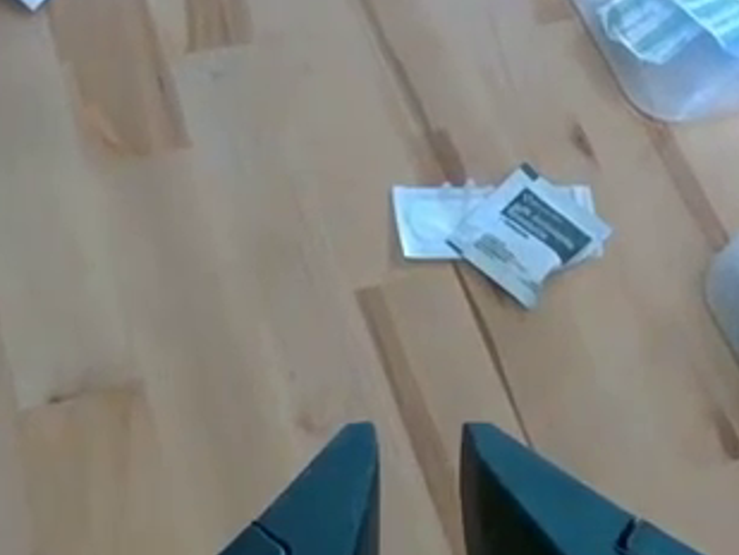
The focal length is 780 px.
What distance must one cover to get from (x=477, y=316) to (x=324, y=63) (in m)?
0.14

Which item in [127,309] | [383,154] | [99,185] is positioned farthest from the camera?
[383,154]

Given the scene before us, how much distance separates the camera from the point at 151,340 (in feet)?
0.94

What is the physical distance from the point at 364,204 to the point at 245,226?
51mm

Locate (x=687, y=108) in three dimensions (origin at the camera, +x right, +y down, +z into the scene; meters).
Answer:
(0.150, -0.079, 0.375)

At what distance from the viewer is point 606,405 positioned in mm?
309

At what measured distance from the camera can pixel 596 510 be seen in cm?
7.7

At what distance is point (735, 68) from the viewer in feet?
1.19

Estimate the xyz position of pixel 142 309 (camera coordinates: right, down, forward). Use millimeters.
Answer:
(-85, 12, 293)

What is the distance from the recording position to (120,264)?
29.9 cm

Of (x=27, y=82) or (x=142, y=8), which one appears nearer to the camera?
(x=27, y=82)

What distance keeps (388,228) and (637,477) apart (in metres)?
0.14

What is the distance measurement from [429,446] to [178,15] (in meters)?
0.22

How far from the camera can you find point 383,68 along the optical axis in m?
0.36

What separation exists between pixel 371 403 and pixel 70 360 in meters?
0.11

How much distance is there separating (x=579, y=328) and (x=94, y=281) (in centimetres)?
19.4

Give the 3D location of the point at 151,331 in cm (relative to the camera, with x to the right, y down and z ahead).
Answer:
(-8.1, 2.0, 29.0)

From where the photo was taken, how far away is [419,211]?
0.33 metres

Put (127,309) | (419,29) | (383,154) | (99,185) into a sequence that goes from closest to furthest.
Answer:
1. (127,309)
2. (99,185)
3. (383,154)
4. (419,29)

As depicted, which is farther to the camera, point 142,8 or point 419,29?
point 419,29

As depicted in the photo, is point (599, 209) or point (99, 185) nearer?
point (99, 185)

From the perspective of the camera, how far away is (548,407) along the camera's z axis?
30.4 centimetres

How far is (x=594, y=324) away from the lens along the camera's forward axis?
0.32 meters
